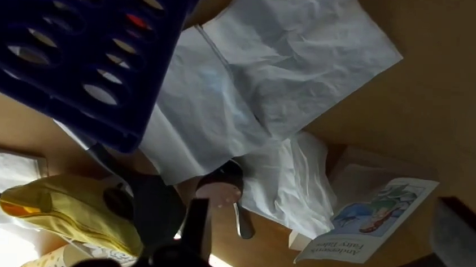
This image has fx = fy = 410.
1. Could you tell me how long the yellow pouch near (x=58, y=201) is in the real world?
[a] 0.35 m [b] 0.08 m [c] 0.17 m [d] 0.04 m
c
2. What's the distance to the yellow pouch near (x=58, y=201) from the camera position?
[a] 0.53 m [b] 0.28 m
a
